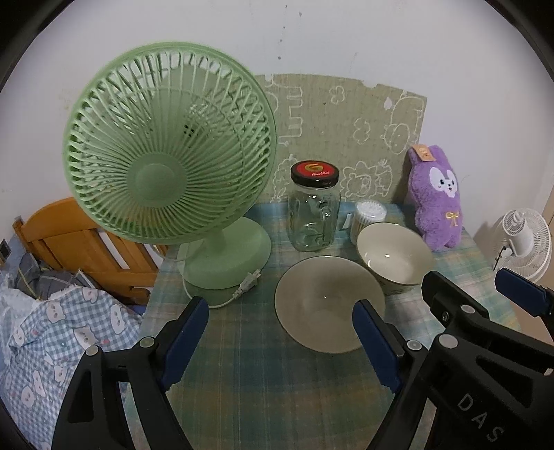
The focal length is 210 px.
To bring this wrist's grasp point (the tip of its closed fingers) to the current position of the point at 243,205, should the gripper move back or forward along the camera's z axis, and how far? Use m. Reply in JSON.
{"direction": "forward", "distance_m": 0.098}

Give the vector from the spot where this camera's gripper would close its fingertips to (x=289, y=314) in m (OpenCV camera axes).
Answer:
(0.012, 0.048, 0.100)

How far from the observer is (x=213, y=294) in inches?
12.18

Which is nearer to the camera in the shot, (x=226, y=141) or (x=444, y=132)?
(x=226, y=141)

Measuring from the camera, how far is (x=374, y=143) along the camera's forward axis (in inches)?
14.50

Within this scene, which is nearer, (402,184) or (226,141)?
(226,141)

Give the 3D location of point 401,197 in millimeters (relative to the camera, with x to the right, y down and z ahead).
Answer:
(300, -109, 453)

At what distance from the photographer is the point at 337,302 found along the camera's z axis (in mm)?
267

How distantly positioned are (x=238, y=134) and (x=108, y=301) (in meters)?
0.716

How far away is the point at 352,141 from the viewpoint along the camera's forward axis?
1.209 feet

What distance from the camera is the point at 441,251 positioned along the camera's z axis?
1.154 feet

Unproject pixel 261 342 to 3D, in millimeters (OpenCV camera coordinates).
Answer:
(-23, 131, 255)

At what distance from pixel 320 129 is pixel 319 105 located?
48mm

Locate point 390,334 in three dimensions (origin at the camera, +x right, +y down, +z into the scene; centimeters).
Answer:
(4.9, 4.1, 7.8)

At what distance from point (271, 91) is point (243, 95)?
8.64 inches

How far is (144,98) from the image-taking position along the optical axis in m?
0.102

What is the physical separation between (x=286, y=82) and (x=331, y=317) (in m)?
0.377

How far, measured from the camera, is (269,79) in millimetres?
285

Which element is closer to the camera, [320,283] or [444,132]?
[320,283]

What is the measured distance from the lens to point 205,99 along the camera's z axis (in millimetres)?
119

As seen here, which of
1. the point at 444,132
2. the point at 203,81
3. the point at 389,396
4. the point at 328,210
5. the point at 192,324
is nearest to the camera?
the point at 192,324

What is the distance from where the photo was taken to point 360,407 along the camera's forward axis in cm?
18.1

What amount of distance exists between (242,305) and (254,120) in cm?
24.2

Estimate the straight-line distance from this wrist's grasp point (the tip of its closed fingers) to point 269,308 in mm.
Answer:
174

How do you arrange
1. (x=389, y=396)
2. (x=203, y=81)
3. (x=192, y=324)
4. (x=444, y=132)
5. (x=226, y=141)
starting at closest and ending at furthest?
1. (x=192, y=324)
2. (x=203, y=81)
3. (x=226, y=141)
4. (x=389, y=396)
5. (x=444, y=132)

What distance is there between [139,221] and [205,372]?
0.197 meters

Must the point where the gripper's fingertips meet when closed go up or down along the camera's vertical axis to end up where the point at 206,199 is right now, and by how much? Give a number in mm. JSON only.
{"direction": "up", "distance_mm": 72}
